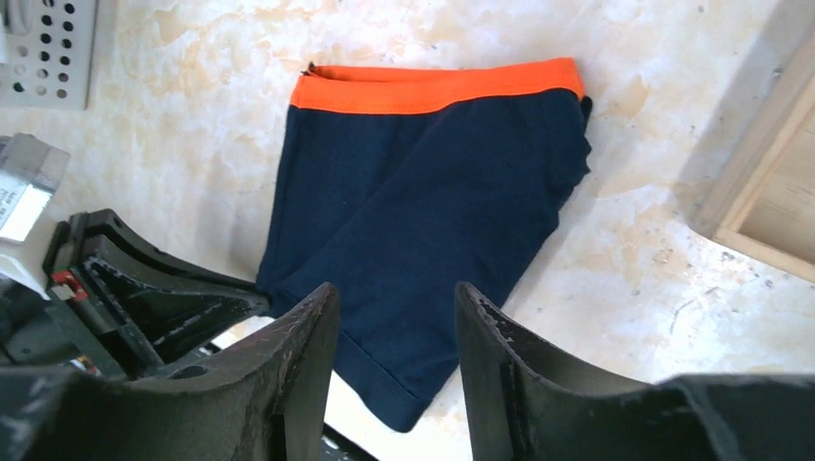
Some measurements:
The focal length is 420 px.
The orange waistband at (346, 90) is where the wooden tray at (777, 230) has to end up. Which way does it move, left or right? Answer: left
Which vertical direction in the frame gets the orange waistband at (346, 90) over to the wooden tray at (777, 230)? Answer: down
